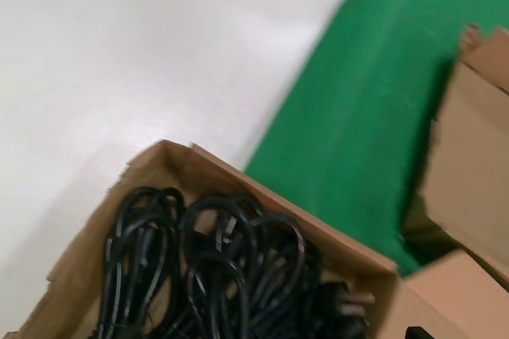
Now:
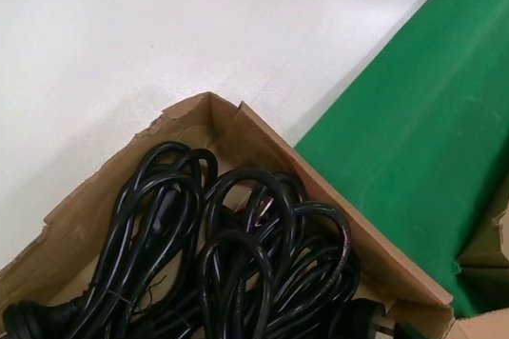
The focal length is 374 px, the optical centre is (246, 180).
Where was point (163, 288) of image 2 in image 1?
[160, 312]
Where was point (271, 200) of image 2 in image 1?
[235, 218]
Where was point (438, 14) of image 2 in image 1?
[343, 27]
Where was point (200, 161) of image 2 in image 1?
[168, 197]
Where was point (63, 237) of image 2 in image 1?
[65, 290]
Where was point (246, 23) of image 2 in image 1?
[182, 67]
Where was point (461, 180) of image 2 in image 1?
[390, 163]
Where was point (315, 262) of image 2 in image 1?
[283, 260]
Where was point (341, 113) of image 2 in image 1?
[279, 129]
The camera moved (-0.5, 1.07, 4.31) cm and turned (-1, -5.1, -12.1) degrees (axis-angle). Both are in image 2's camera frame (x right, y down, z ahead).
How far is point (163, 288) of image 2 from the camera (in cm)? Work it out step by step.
Same point in image 1: (160, 312)
Lens distortion: small
With the camera's turn undone = (160, 312) rotated by (1, 5.1, 12.1) degrees = (170, 285)
Shift in x = 170 - 163 = 7 px, too small to triangulate
Estimated depth ≈ 23.2 cm
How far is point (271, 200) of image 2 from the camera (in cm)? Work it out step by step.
Same point in image 1: (235, 218)
Lens distortion: small
With the camera's turn undone = (235, 218) rotated by (1, 5.1, 12.1) degrees = (261, 212)
Shift in y = 212 - 200 = 12 px
Pixels from centre = 212 - 180 = 32 px
Depth = (focal length × move down - pixels from centre × move ahead) / shift = (374 × 1.07 - 32 × 4.31) / 12 = (400.18 - 137.92) / 12 = 262.26 / 12 = 21.9 cm
